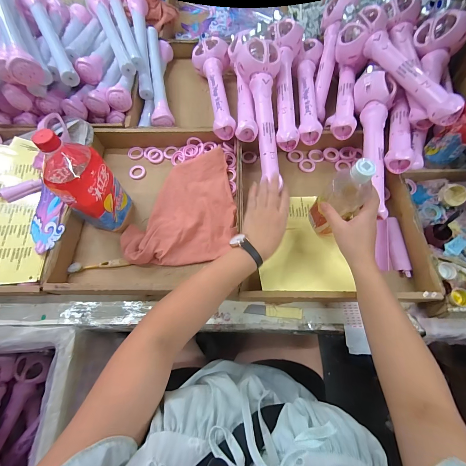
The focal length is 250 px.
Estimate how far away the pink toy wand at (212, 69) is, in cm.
62.4
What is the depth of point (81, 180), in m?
0.400
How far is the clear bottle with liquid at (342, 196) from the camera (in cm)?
43.4
